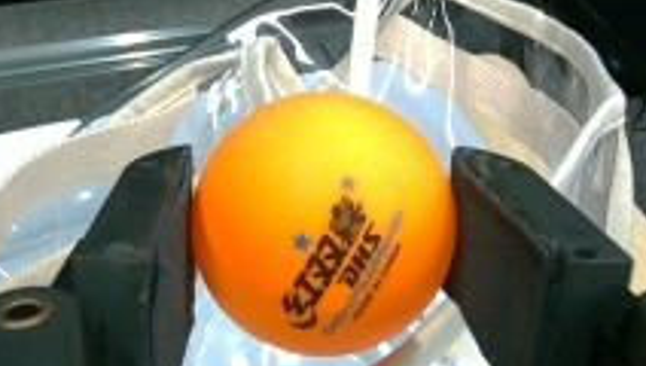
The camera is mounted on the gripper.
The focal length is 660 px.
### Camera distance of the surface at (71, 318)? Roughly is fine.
Estimated at 7 cm.

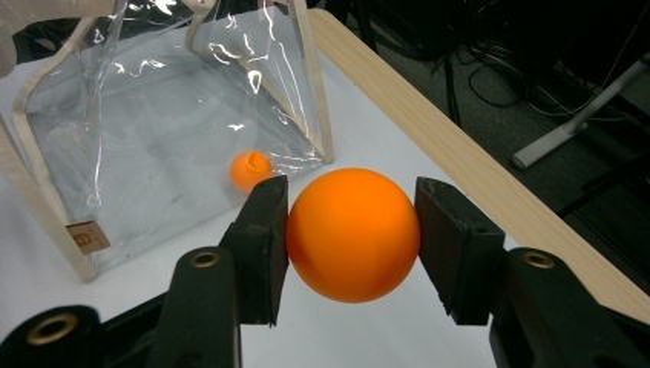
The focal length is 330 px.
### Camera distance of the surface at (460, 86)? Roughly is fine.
Estimated at 155 cm.

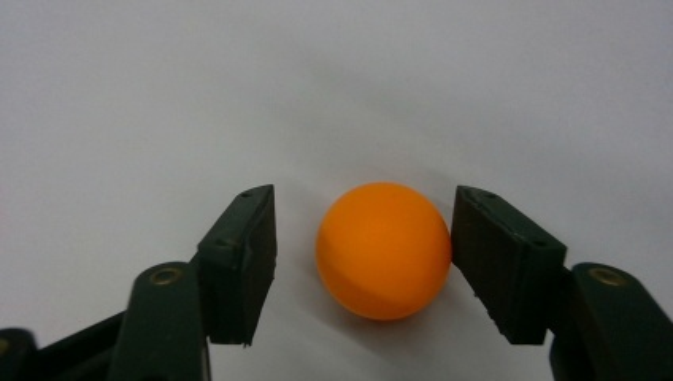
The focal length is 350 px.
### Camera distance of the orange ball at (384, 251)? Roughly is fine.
Estimated at 9 cm.

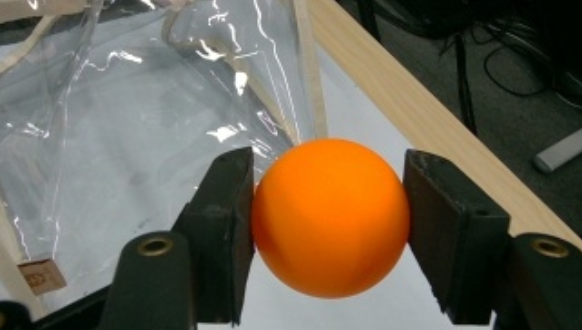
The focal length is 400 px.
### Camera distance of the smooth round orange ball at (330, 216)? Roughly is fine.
Estimated at 8 cm.

